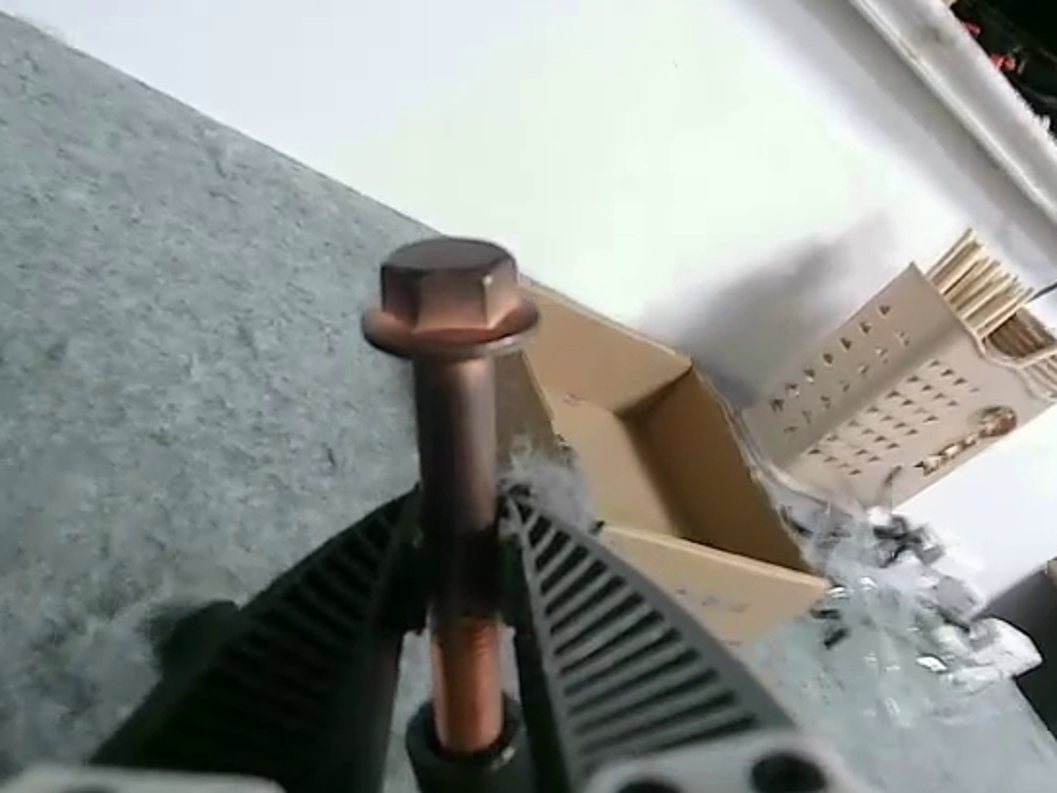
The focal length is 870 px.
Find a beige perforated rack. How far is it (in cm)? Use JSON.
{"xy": [943, 365], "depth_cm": 60.9}
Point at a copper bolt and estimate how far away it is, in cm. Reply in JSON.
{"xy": [456, 311], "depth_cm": 10.7}
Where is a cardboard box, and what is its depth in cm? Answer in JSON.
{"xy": [689, 514], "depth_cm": 46.7}
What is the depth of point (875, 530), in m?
0.646
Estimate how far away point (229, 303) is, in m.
0.340
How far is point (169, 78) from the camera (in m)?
0.421
